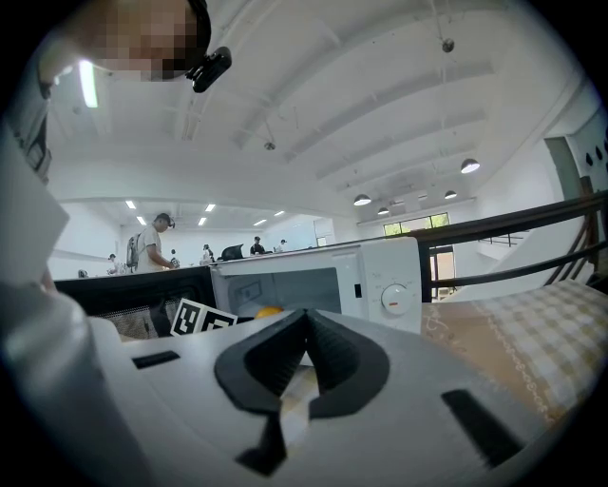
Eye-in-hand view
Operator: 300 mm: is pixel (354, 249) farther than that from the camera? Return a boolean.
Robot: False
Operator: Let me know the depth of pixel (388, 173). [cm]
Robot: 433.9
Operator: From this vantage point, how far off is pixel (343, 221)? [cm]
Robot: 614.7
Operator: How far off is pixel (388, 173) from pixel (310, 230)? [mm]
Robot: 3653
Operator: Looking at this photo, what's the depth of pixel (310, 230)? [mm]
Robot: 5857
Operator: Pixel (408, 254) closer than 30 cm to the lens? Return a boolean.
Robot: True
